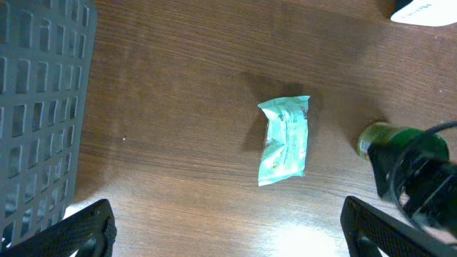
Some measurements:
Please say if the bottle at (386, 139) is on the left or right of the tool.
right
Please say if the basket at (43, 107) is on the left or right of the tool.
left
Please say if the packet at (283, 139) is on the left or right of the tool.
right
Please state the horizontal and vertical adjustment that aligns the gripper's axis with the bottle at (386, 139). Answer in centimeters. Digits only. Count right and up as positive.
20, -7
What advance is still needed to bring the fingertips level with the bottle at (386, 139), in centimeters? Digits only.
18
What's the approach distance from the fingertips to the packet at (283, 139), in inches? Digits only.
8
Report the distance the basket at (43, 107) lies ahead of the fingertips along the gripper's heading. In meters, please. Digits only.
0.15
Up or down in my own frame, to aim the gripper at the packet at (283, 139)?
down
